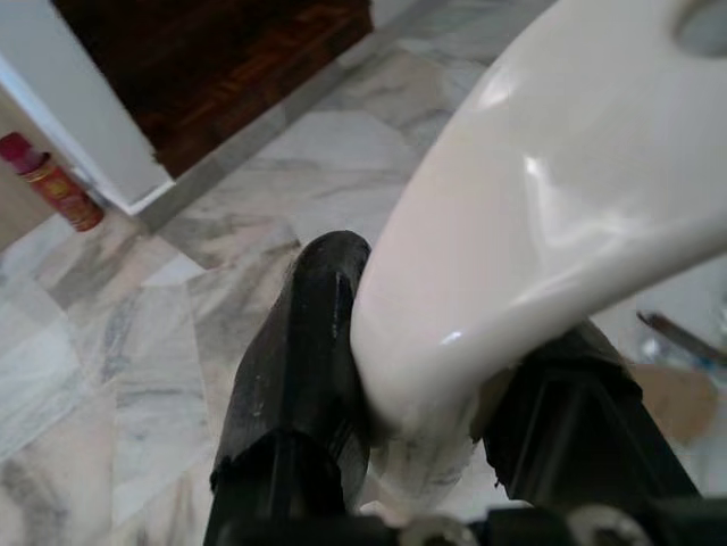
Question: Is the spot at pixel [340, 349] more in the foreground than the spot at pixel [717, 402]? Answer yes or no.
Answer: Yes.

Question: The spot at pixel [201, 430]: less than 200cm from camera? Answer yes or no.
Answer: Yes.

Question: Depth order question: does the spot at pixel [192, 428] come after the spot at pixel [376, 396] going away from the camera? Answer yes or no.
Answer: Yes.

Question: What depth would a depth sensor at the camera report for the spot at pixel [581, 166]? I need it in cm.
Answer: Approximately 6.4cm.

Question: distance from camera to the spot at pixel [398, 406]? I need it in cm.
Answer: Approximately 6.4cm.

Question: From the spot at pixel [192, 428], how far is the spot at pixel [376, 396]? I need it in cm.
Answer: Approximately 100.2cm.

